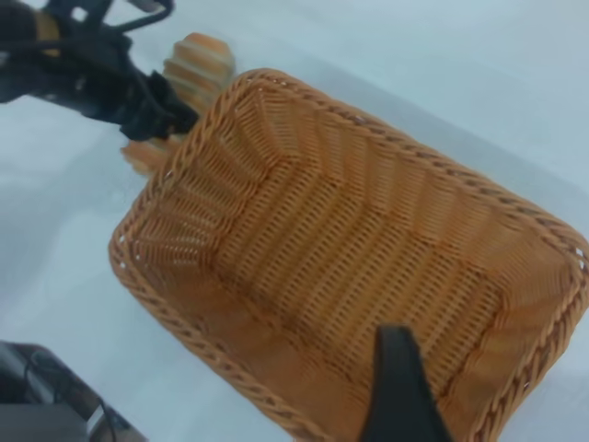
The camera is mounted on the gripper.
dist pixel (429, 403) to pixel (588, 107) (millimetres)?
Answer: 428
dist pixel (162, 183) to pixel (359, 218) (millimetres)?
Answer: 159
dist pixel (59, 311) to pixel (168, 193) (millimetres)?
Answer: 184
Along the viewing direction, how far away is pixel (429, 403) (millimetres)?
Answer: 93
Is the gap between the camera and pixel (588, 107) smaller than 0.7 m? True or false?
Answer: true
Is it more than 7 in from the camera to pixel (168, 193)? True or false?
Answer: true
